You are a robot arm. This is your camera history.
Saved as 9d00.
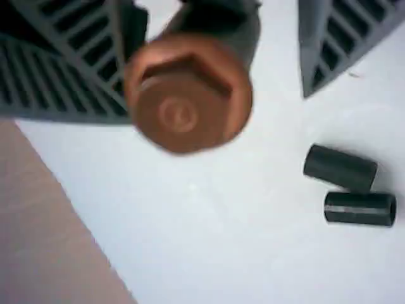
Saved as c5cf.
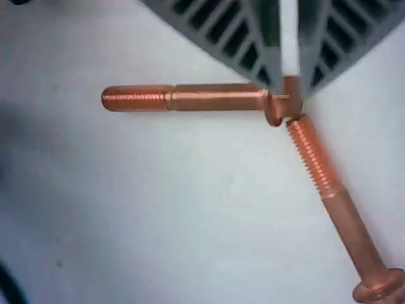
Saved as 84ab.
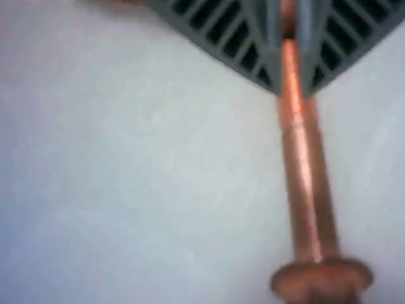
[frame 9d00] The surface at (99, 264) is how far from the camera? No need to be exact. 24 cm
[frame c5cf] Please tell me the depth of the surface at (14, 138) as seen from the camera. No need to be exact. 19 cm
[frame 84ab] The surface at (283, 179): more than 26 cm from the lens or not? nope
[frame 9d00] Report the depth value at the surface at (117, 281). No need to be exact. 24 cm
